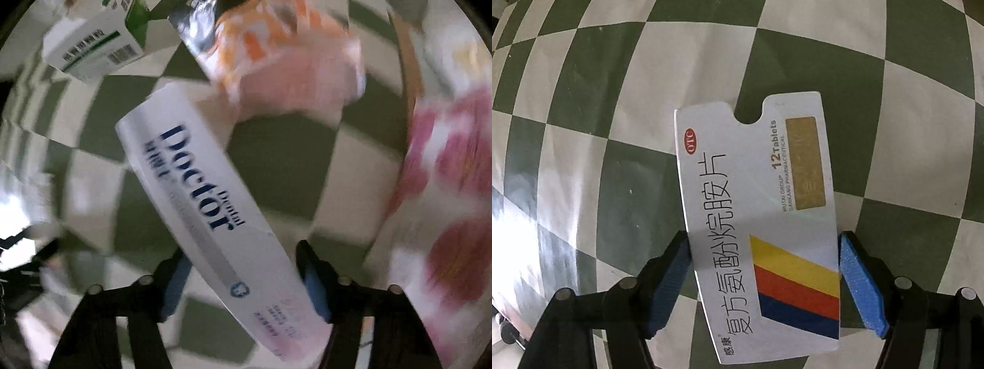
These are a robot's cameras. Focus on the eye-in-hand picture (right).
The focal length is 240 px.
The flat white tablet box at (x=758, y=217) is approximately 6.8 centimetres in width.
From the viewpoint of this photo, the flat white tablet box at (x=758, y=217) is 10.5 centimetres away.
